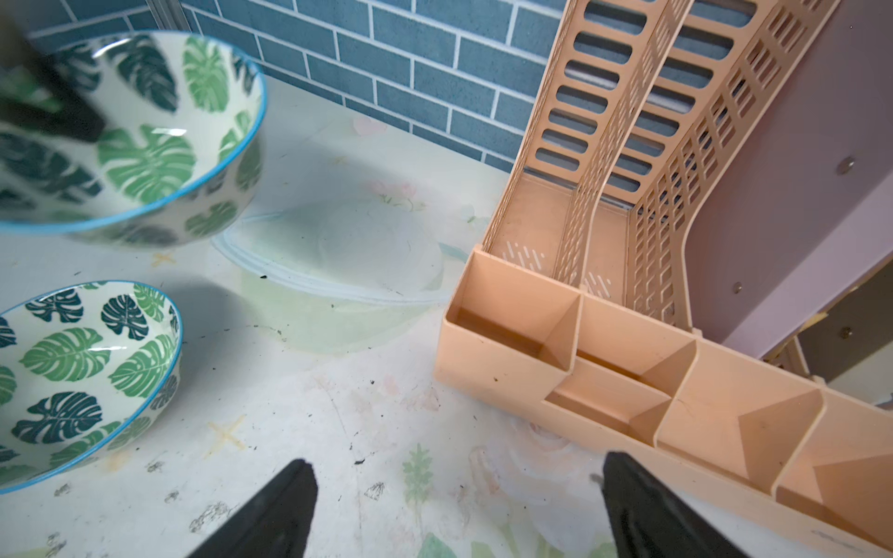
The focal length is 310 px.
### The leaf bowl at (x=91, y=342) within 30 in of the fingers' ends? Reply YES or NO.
YES.

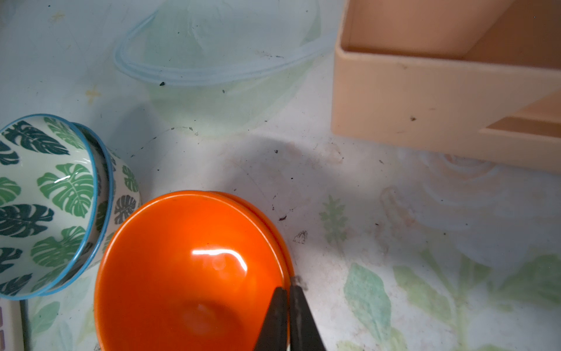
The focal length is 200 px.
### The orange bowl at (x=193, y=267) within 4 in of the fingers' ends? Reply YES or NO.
YES.

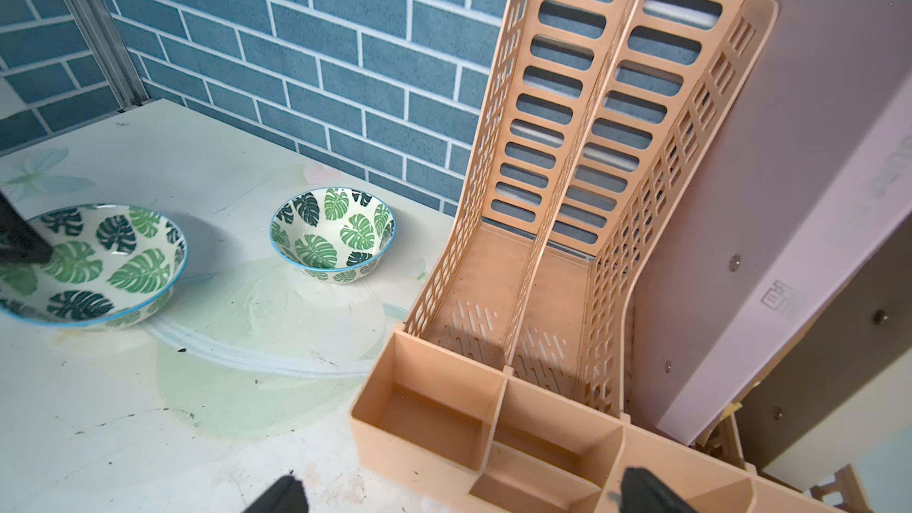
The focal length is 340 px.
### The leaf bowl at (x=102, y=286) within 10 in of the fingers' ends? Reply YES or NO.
NO.

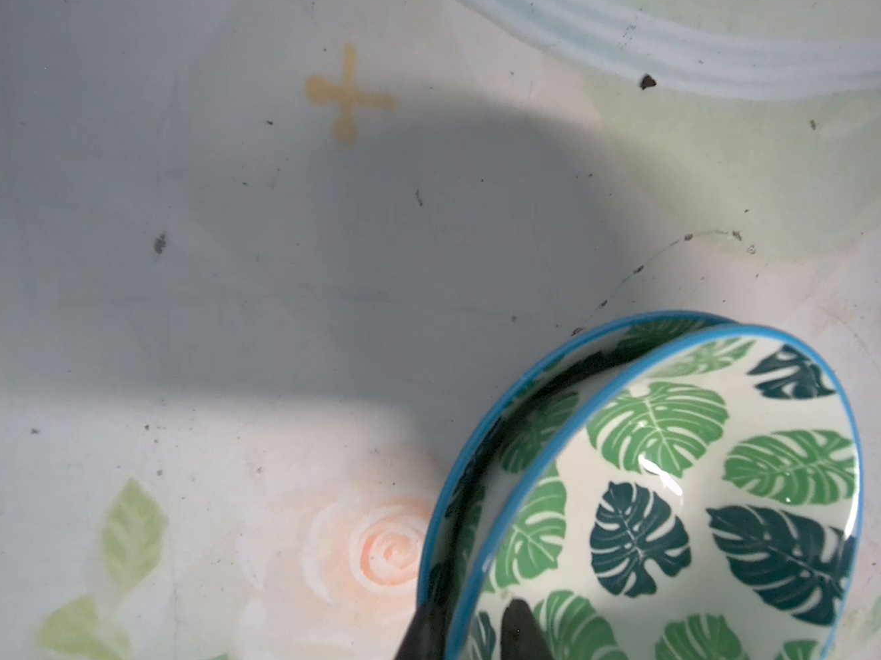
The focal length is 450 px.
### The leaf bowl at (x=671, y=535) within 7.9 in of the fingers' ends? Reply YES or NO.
YES.

